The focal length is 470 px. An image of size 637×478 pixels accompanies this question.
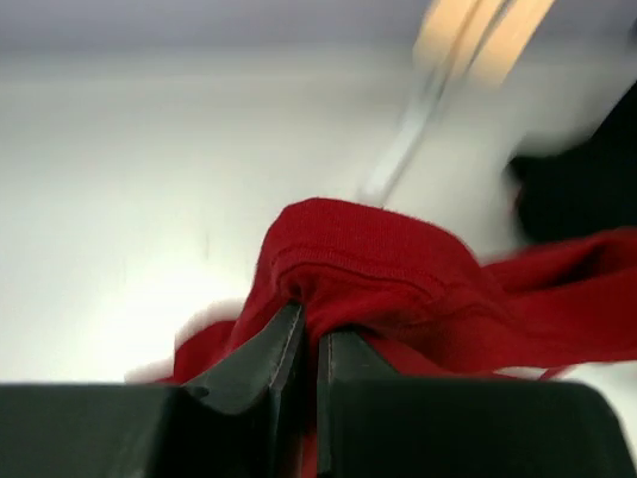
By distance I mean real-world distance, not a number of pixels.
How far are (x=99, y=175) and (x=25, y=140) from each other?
10.8cm

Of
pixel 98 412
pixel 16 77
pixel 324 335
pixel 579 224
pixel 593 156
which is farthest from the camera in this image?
pixel 16 77

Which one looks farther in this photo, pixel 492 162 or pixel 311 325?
pixel 492 162

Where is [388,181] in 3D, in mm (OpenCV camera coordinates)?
(90, -73, 594)

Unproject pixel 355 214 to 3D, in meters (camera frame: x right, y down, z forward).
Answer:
(0.010, -0.007, 0.131)

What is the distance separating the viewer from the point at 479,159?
0.645m

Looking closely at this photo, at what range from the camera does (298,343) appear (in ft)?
0.321

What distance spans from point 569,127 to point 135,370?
2.214 ft

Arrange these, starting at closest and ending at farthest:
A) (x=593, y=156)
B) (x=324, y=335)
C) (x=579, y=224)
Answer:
(x=324, y=335), (x=579, y=224), (x=593, y=156)

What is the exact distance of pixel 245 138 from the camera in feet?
2.047

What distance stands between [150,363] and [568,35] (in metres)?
0.789

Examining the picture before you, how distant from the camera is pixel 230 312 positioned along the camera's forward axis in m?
0.524

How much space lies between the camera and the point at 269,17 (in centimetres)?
65.3

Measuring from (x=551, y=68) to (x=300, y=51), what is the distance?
40.0cm

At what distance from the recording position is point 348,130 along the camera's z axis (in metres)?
0.645

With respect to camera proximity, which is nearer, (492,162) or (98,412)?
(98,412)

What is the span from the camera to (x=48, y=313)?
0.505 meters

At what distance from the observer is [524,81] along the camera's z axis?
28.21 inches

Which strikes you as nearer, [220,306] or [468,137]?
[220,306]

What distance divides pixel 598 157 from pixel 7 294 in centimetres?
67.9

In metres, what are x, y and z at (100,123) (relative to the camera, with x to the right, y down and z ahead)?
(-0.283, -0.151, 0.613)

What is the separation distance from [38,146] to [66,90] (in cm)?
9.3

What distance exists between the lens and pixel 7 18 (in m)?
0.601
